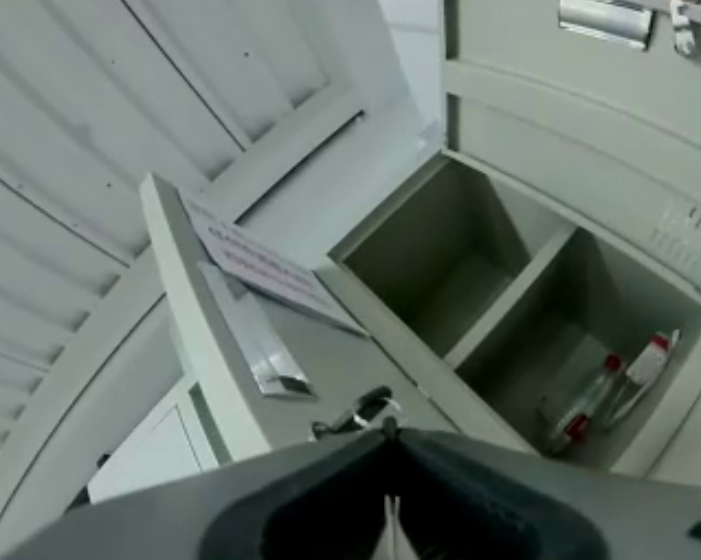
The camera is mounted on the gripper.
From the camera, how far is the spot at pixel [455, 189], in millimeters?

Roughly 558 millimeters

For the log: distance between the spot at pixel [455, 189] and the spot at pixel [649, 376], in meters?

Roughly 0.420 meters

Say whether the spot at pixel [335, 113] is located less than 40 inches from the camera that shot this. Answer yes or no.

No

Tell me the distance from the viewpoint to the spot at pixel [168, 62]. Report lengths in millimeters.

Roughly 1017 millimeters

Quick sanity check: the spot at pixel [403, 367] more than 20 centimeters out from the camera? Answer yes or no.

Yes

